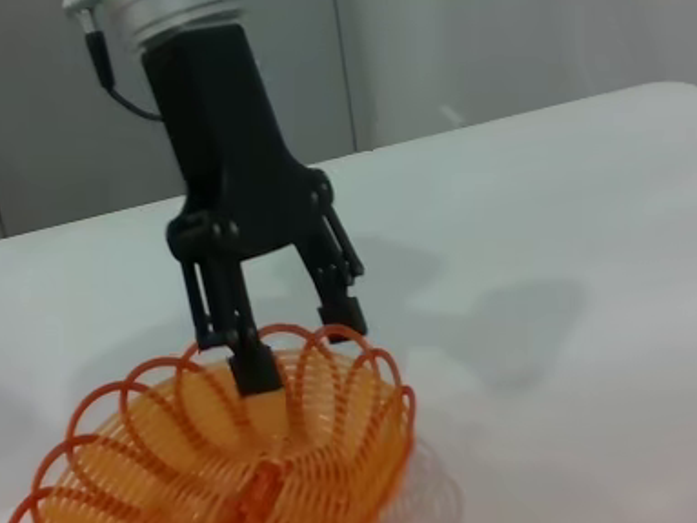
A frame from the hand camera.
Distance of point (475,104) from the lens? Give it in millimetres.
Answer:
1478 mm
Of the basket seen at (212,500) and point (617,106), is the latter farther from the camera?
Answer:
Yes
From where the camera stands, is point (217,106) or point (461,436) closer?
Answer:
Point (217,106)
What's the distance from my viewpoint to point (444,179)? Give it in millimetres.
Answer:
763 mm
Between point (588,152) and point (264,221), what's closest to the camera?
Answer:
Point (264,221)
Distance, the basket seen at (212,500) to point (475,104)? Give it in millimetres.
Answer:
1077 mm
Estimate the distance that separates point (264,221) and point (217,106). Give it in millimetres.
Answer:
50 mm
